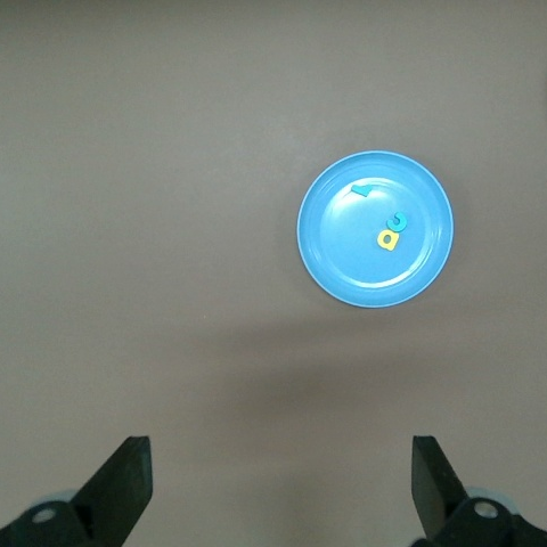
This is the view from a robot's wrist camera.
<question>I'm aiming for the blue plate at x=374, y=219: left or right from here? Tell me briefly.</question>
<answer>Hmm, right.</answer>
<question>From where this photo was taken, how far away is the blue plate? Tell me briefly.</question>
<answer>0.573 metres from the camera.</answer>
<question>Up or down in the image to point at the blue plate? Tell me briefly.</question>
<answer>The gripper should go up.</answer>
